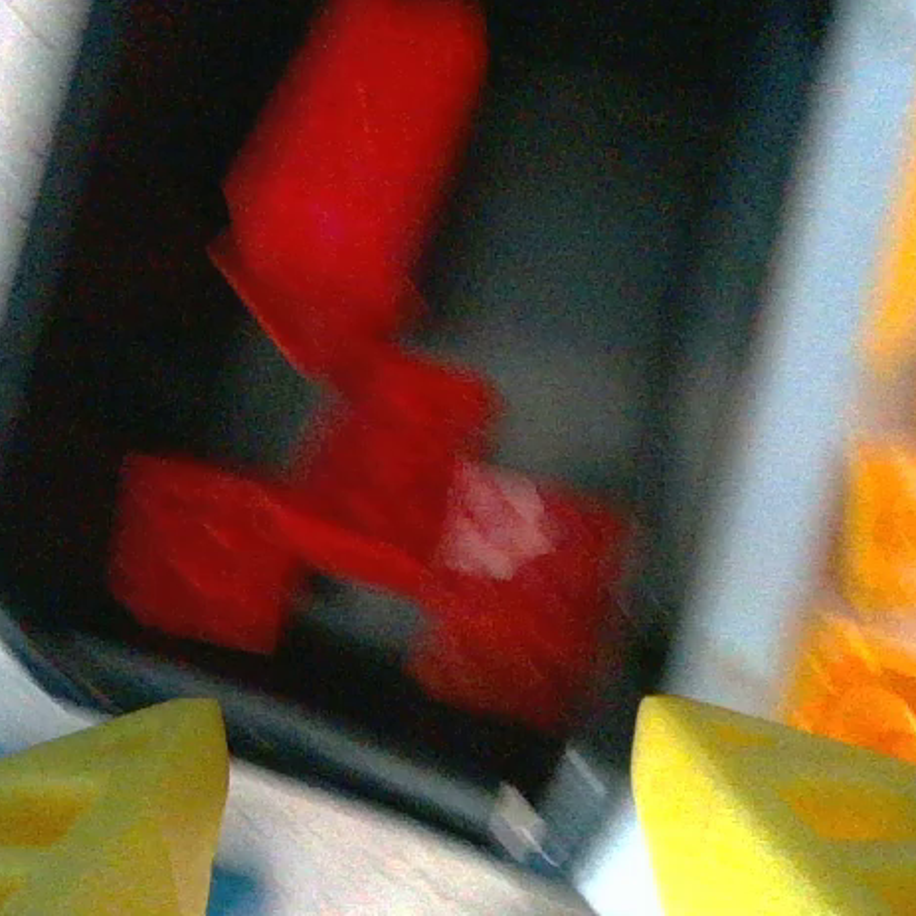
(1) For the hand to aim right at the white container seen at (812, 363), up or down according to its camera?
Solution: up
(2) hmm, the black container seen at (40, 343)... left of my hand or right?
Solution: left
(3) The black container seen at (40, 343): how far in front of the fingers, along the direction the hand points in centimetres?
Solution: 5.7cm
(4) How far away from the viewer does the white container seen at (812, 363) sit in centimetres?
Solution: 9.8cm
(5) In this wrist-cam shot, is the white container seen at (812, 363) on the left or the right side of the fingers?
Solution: right
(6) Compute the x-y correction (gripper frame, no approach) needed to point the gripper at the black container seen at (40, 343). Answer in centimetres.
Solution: left 6.6cm, then up 3.0cm
